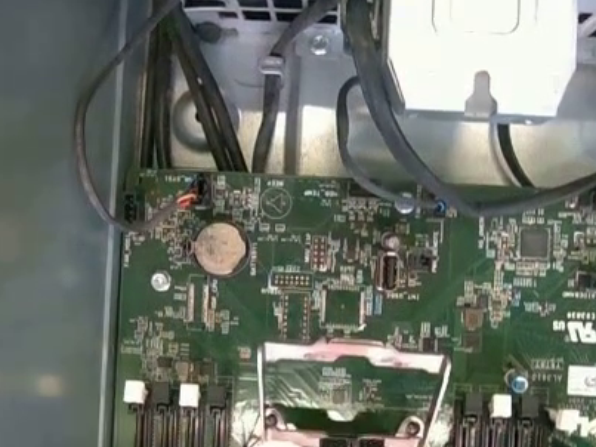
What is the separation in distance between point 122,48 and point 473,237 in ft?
0.487

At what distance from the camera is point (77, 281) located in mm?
202

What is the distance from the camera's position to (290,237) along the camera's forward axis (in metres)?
0.231

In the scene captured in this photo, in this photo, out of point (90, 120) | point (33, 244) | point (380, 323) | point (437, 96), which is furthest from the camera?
point (380, 323)

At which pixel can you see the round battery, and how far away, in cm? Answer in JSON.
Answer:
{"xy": [219, 250], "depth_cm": 22.7}

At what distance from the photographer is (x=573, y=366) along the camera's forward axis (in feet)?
0.734

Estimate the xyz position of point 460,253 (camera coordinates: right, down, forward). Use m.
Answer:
(0.064, 0.012, 0.228)

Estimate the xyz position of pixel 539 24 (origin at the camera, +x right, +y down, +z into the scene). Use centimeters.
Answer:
(6.1, -5.1, 14.8)

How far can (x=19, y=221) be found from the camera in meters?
0.162

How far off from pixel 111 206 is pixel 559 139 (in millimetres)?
182

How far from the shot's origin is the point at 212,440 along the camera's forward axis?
0.746 feet

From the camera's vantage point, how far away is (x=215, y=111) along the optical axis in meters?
0.244

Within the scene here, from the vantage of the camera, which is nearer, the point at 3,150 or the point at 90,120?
the point at 3,150

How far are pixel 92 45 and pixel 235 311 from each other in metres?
0.110

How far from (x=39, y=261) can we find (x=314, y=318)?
103 millimetres

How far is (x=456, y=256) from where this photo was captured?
228mm

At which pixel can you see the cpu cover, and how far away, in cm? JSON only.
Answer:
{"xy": [352, 353], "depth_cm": 22.4}

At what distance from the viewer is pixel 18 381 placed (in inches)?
6.50

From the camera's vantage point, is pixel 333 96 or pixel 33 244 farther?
pixel 333 96
